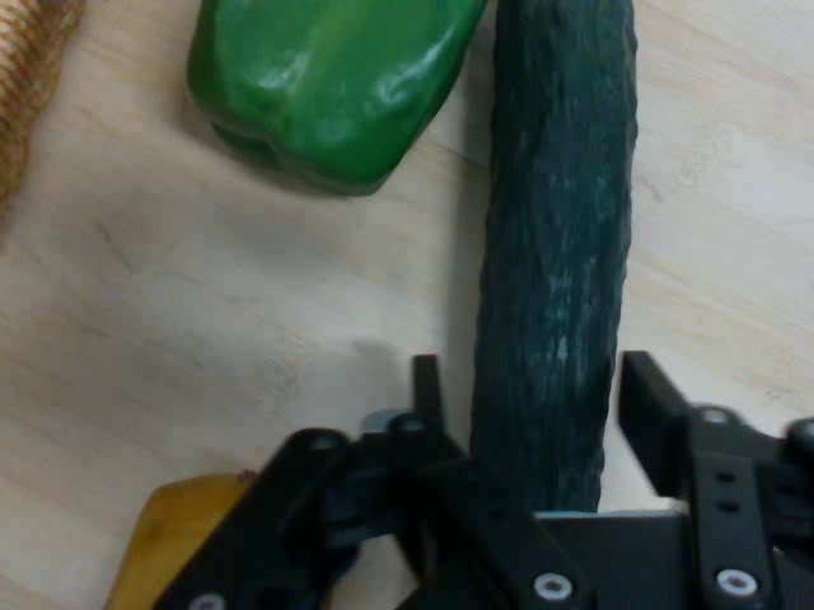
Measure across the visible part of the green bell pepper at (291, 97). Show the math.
Physical size ≈ 6.4 cm
Edge pixels: (193, 97), (447, 97)
Size in the image = 447 - 193 = 254 px
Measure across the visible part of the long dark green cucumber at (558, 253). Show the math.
Physical size ≈ 3.7 cm
Edge pixels: (486, 249), (626, 258)
Size in the image = √((626 - 486)² + (258 - 249)²) = 140 px
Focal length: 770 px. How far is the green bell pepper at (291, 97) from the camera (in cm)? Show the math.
Distance from the camera = focal length × physical size / size in the image = 770 × 6.4 / 254 = 19.4 cm
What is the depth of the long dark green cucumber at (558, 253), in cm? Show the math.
Distance from the camera = focal length × physical size / size in the image = 770 × 3.7 / 140 = 20.4 cm
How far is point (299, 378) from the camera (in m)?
0.23
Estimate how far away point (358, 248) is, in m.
0.23
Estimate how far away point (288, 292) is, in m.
0.23
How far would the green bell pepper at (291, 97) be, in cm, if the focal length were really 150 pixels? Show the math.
Distance from the camera = focal length × physical size / size in the image = 150 × 6.4 / 254 = 3.8 cm
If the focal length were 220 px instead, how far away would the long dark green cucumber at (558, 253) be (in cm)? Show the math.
Distance from the camera = focal length × physical size / size in the image = 220 × 3.7 / 140 = 5.8 cm
